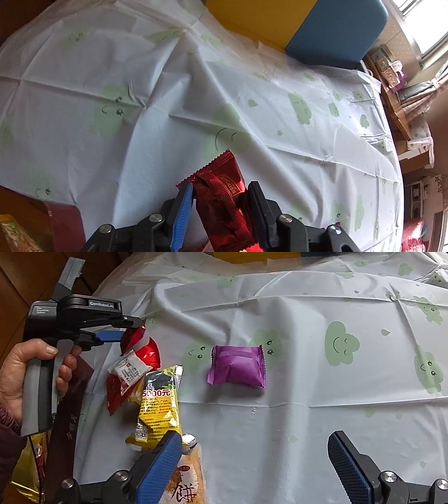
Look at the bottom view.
How long is the purple packet at pixel (237, 366) physically? Answer in cm. Return JSON.

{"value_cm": 6.1}

Measure the width of the purple packet at pixel (237, 366) from the image. Answer in cm. Return JSON.

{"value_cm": 4.2}

The tablecloth at pixel (358, 409) is how far from the purple packet at pixel (237, 366)? Answer in cm. Return JSON.

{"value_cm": 13.5}

